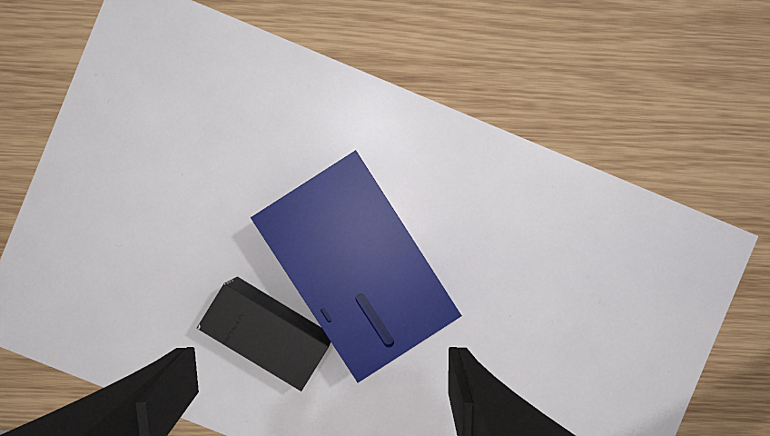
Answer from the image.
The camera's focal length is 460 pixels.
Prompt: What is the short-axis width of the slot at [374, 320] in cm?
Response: 0.9

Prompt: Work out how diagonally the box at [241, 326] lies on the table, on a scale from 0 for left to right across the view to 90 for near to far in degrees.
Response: 32

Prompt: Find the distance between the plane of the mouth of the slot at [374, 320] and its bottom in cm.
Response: 0.9

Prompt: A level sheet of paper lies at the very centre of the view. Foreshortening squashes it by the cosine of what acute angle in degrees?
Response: 2

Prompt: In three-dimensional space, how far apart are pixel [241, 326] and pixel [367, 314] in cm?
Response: 10.7

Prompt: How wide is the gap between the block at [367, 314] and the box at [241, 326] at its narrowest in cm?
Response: 0.5

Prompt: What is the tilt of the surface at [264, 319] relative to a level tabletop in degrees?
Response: 0

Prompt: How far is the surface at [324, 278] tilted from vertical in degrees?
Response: 90

